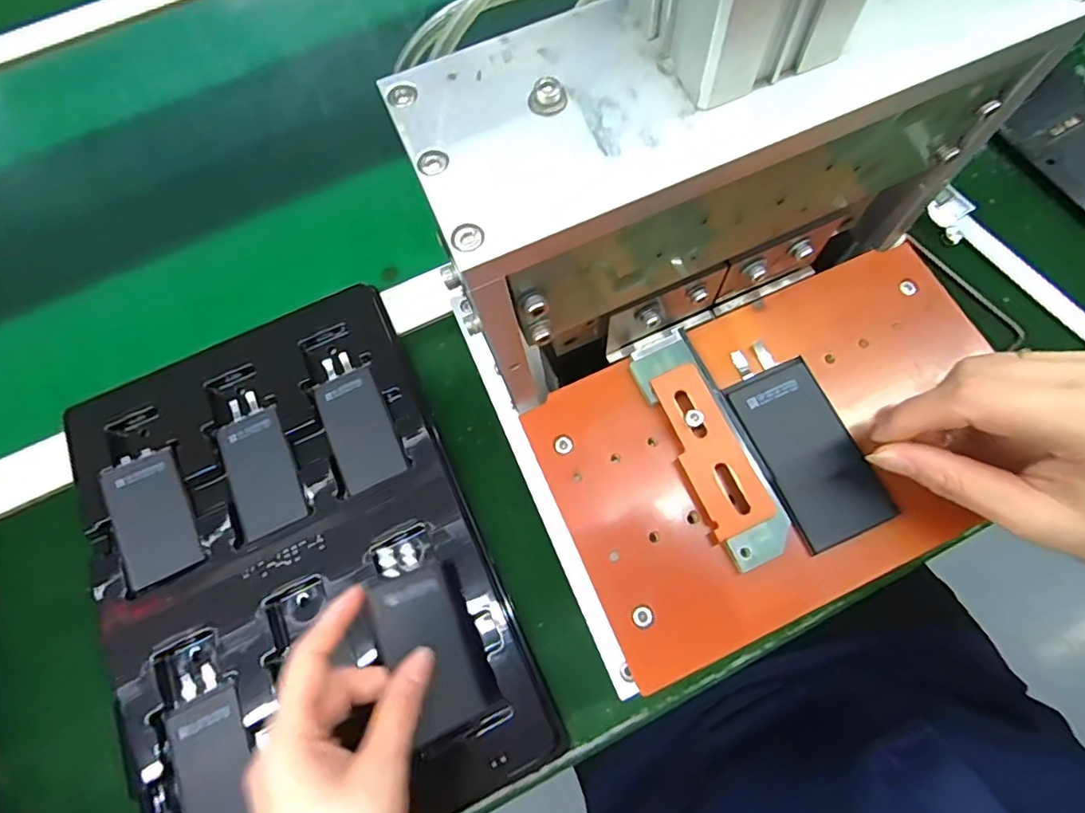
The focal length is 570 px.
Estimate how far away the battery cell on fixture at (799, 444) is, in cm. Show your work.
Opposite edges: (764, 371), (856, 537)
Real size ≈ 9.0 cm
Size in pixels = √((856 - 764)² + (537 - 371)²) = 190 px
Depth = focal length · real size / size in pixels = 570 · 9.0 / 190 = 27.0 cm
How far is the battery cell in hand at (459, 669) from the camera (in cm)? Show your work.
Opposite edges: (399, 575), (459, 731)
Real size ≈ 9.3 cm
Size in pixels = √((459 - 399)² + (731 - 575)²) = 167 px
Depth = focal length · real size / size in pixels = 570 · 9.3 / 167 = 31.7 cm
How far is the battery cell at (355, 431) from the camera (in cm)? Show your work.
Opposite edges: (340, 374), (379, 484)
Real size ≈ 8.1 cm
Size in pixels = √((379 - 340)² + (484 - 374)²) = 117 px
Depth = focal length · real size / size in pixels = 570 · 8.1 / 117 = 39.5 cm
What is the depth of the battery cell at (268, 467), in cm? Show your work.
Opposite edges: (245, 415), (278, 532)
Real size ≈ 8.3 cm
Size in pixels = √((278 - 245)² + (532 - 415)²) = 122 px
Depth = focal length · real size / size in pixels = 570 · 8.3 / 122 = 38.8 cm
